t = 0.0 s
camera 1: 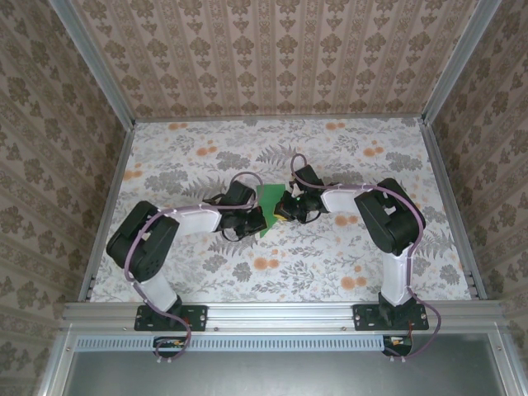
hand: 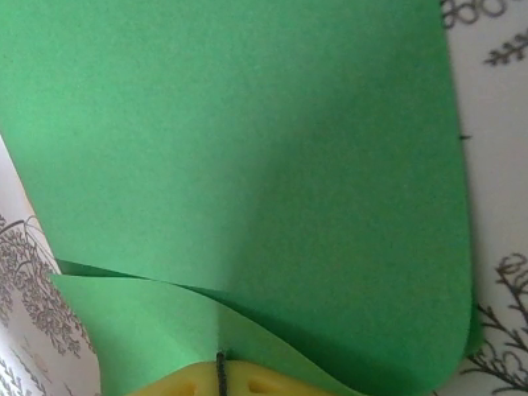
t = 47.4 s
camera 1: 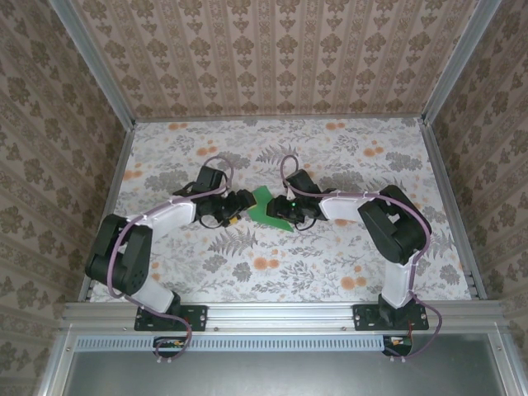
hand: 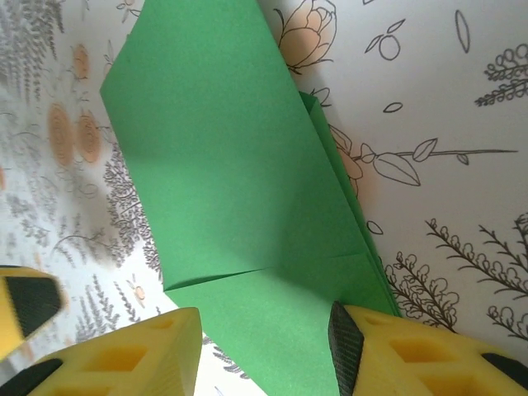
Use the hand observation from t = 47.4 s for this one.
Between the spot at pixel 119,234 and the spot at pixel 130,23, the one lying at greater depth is the spot at pixel 119,234.
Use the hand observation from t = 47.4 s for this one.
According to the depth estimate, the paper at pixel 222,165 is 111 mm from the camera.
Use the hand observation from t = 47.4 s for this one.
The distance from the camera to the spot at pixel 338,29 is 80 mm.
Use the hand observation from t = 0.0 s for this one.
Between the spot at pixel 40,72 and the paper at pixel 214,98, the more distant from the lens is the spot at pixel 40,72.
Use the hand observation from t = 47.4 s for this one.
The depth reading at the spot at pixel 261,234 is 106 mm.
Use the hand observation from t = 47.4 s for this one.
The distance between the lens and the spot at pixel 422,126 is 72 mm.
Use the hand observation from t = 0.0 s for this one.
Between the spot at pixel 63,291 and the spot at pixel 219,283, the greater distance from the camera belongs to the spot at pixel 63,291.
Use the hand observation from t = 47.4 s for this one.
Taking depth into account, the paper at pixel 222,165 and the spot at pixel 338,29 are 55 mm apart.
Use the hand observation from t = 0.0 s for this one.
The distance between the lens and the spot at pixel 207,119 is 70 mm.
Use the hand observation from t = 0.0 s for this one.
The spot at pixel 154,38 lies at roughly 70 mm from the camera.
